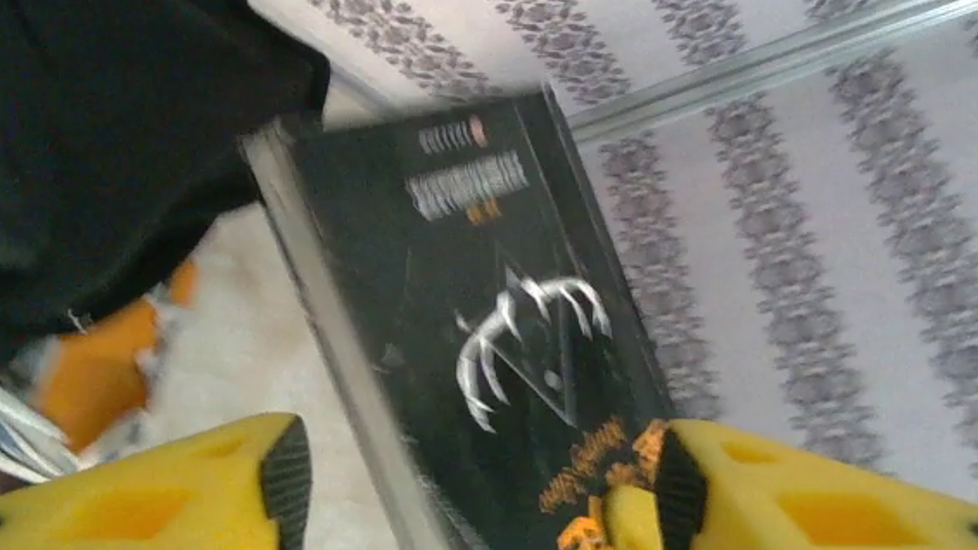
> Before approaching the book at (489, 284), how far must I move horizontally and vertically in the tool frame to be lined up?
right: 0.1 in / down: 1.9 in
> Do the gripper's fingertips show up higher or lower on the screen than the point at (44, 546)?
higher
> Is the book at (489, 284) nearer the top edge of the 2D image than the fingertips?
yes
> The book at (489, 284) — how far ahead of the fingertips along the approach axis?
~4.7 in
